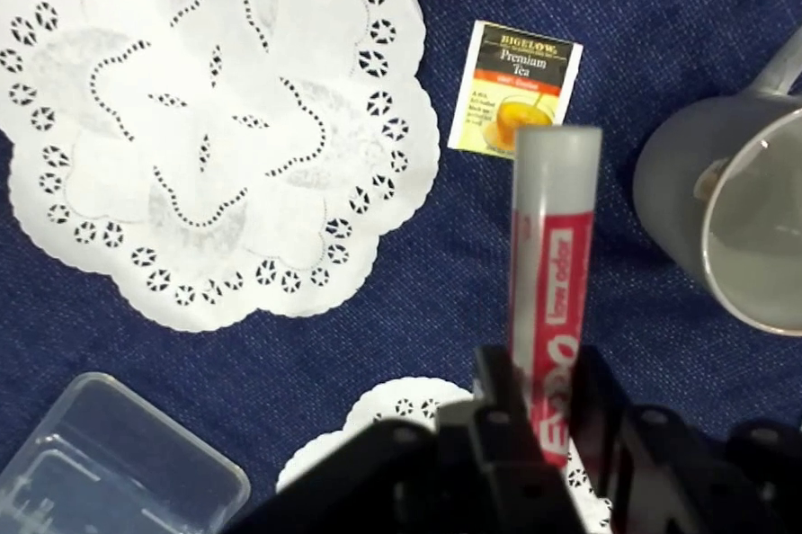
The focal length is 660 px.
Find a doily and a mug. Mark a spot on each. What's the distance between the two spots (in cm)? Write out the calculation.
Doily: pixel (213, 116), depth ≈ 34.8 cm
Mug: pixel (796, 183), depth ≈ 30.1 cm
Offset across the image ≈ 28.3 cm
Depth offset = 34.8 − 30.1 = 4.7 cm
Distance = √(offset across the image² + depth offset²) = √(28.3² + 4.7²) = 28.7 cm
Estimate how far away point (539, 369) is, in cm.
16.5
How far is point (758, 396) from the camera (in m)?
0.410
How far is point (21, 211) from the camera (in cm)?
36.2
